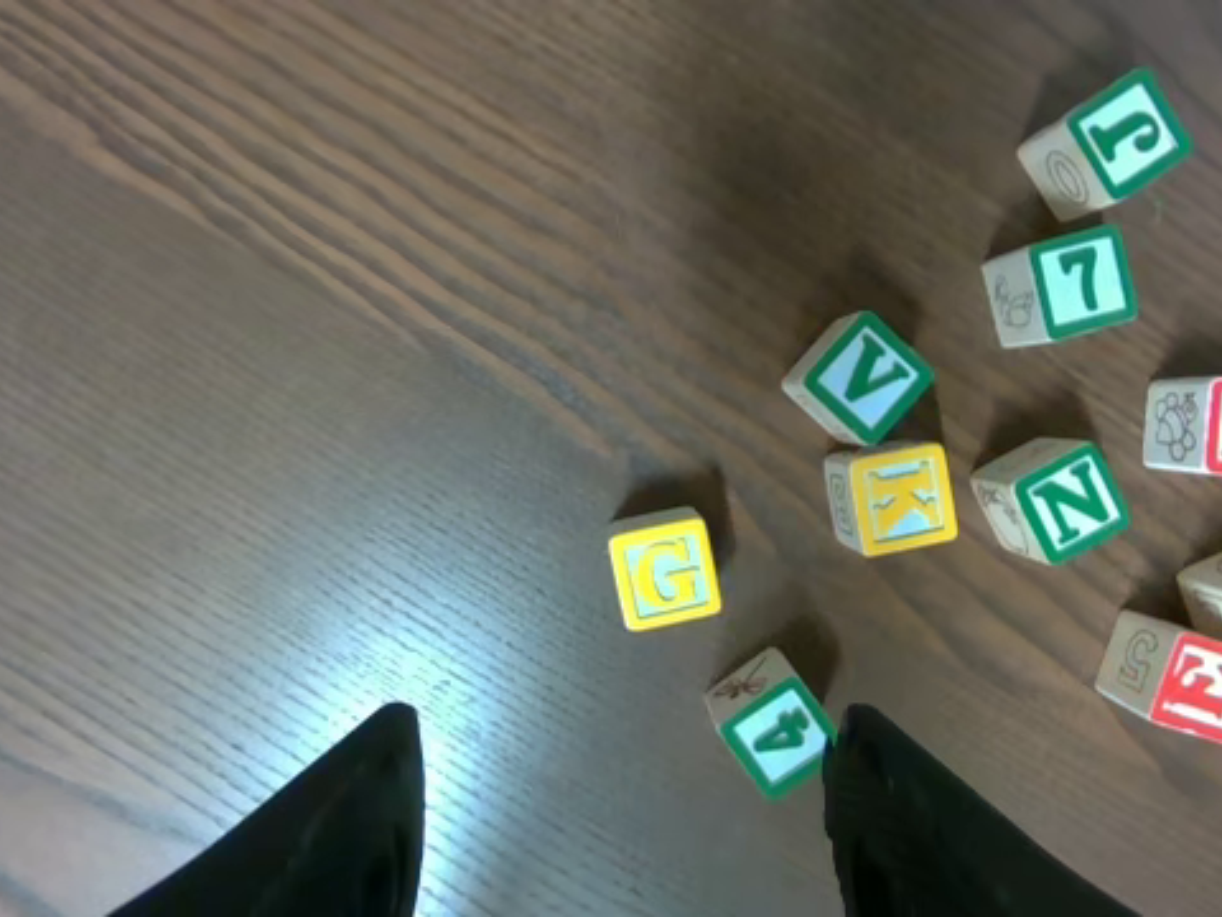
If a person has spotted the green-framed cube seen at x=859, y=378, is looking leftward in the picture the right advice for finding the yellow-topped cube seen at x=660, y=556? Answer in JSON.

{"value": "yes"}

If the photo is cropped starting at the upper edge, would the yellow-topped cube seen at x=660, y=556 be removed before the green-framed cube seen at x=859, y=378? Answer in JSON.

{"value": "no"}

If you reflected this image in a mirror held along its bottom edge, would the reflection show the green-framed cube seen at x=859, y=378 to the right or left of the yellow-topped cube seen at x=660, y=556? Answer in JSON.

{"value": "right"}

